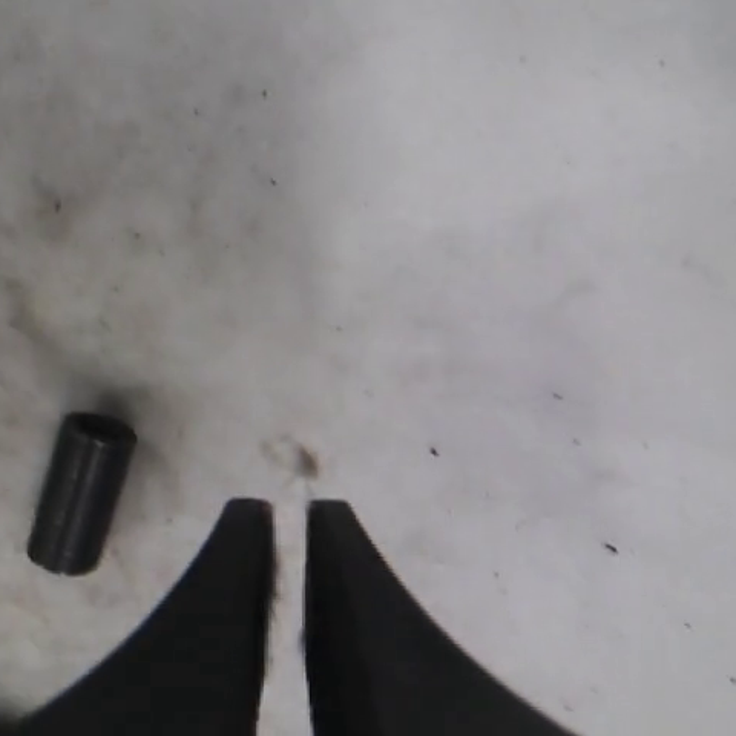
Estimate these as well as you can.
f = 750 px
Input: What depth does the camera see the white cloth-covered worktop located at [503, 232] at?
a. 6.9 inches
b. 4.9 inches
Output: a
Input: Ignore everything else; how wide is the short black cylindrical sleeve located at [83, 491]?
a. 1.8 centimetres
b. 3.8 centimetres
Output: a
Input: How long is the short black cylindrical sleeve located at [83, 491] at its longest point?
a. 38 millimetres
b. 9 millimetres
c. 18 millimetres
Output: a
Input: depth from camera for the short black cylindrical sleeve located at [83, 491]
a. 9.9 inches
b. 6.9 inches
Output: b
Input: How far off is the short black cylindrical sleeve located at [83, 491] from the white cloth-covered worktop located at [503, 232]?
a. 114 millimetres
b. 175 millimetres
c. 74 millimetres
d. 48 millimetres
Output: a
